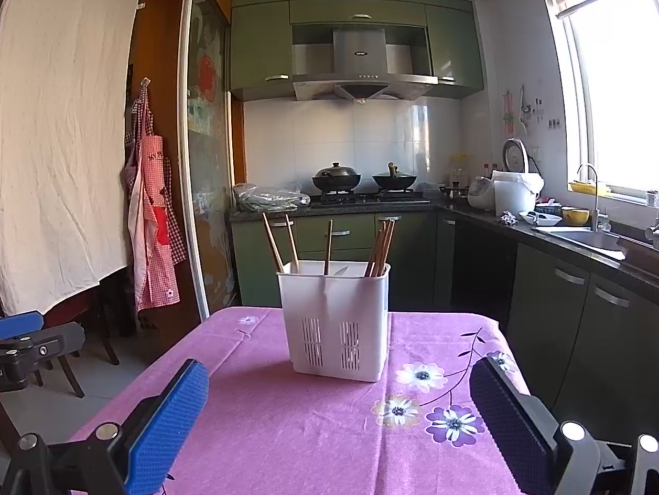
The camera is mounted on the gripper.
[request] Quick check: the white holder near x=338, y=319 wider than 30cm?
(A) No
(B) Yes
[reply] (A) No
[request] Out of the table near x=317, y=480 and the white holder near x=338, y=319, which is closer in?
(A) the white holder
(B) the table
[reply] (B) the table
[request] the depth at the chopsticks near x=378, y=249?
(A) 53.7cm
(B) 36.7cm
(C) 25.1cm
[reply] (B) 36.7cm
